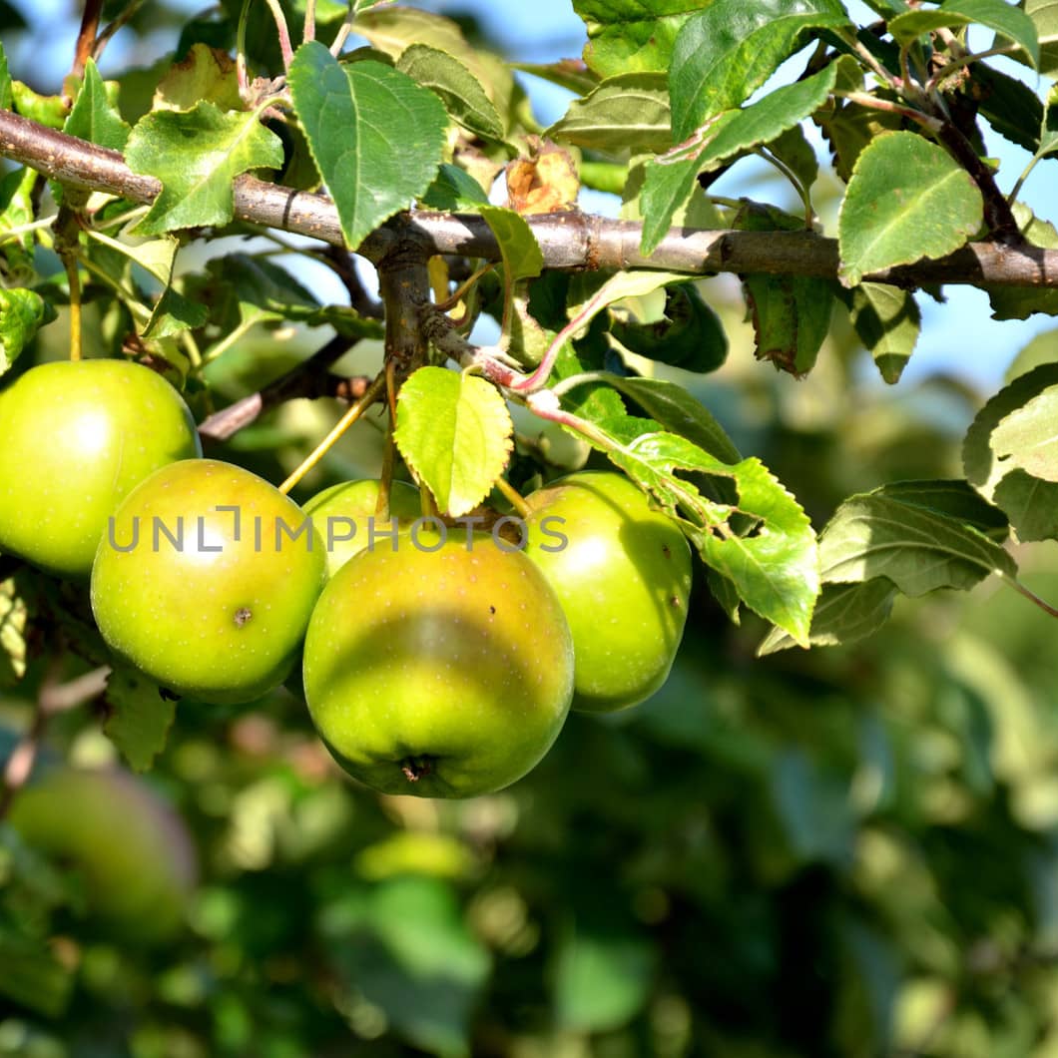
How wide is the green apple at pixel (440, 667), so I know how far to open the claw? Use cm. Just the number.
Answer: 6.8
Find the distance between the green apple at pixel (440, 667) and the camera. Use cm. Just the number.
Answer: 53.7
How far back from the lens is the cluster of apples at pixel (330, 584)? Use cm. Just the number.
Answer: 55.9
